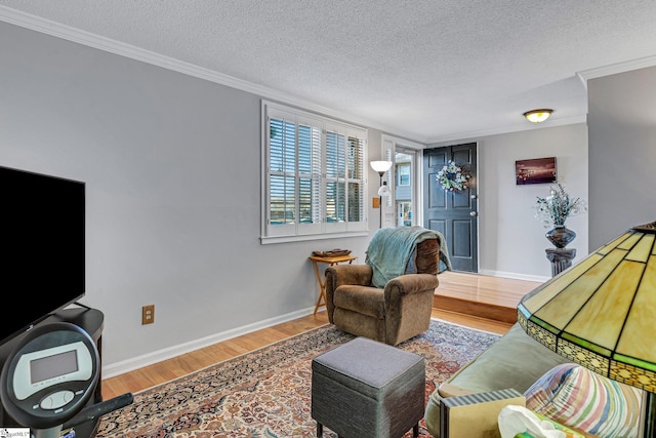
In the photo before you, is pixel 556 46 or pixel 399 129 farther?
pixel 399 129

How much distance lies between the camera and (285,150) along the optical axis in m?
3.49

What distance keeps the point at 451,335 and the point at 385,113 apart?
2714 millimetres

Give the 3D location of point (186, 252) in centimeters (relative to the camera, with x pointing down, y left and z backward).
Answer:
(29, 121, -279)

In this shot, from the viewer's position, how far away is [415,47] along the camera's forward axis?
2.48m

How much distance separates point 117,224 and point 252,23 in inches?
68.1

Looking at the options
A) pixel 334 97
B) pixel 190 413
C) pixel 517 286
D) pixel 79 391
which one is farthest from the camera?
pixel 517 286

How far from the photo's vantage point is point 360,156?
4449 mm

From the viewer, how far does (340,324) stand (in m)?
3.11

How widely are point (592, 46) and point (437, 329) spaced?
2.70 m

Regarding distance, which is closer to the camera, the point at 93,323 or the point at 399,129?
the point at 93,323

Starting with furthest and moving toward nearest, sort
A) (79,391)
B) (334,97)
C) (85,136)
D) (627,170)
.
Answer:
(334,97), (627,170), (85,136), (79,391)

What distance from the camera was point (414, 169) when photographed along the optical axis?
5930 millimetres

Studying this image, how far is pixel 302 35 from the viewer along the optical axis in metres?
2.32

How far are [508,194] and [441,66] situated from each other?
305 centimetres

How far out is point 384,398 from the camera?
4.82 ft

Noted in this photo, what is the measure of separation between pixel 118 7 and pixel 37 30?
619 mm

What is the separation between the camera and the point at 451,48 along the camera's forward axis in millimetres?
2498

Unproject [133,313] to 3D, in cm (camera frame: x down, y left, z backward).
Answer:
(72, 149, -251)

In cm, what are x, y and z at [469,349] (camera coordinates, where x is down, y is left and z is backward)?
(111, -122, -280)

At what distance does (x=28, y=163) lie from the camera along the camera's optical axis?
2092 millimetres

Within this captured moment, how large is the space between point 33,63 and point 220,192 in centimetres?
149

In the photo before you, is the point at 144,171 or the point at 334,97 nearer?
the point at 144,171
